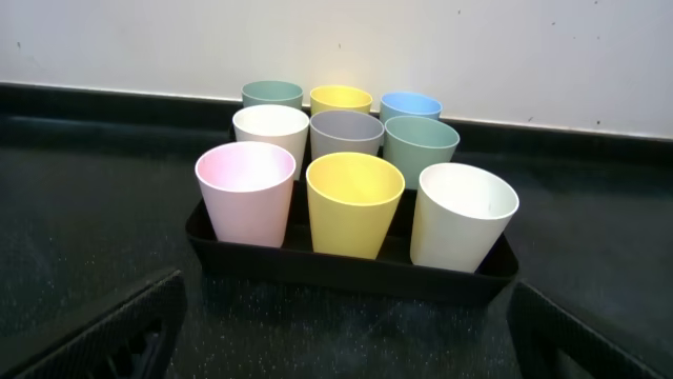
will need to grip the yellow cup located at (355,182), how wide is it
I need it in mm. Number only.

64

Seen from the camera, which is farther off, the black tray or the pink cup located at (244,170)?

pink cup

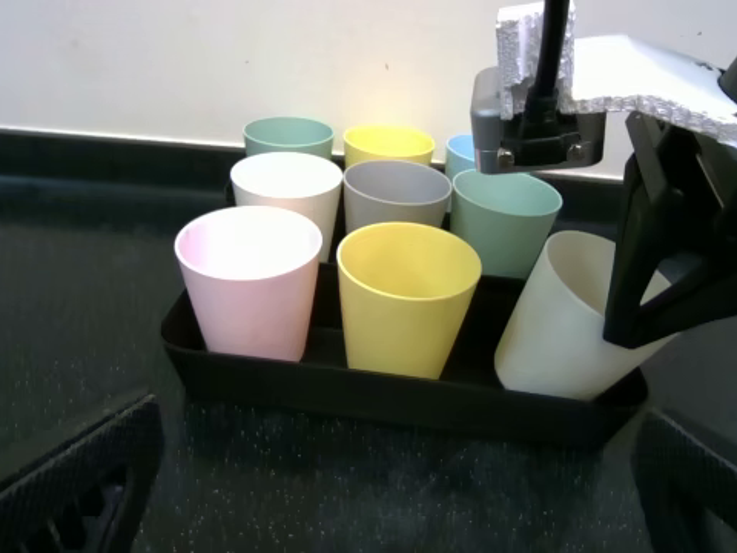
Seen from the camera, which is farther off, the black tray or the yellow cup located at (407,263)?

yellow cup

